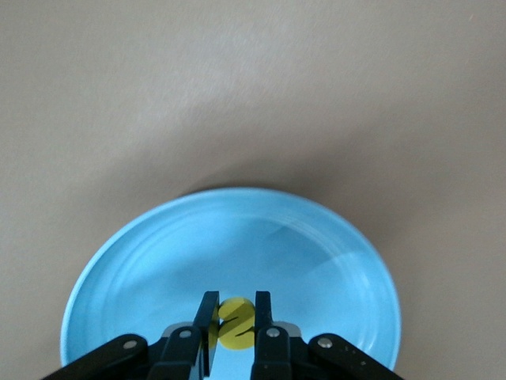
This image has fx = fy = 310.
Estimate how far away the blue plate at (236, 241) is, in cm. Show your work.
Real size ≈ 17.8 cm
Edge pixels: (80, 275), (391, 279)
Size in pixels = √((391 - 80)² + (279 - 275)²) = 311 px
Depth = focal length · real size / size in pixels = 310 · 17.8 / 311 = 17.7 cm
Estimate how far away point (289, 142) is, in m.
0.18
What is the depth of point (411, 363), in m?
0.22
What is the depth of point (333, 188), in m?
0.19
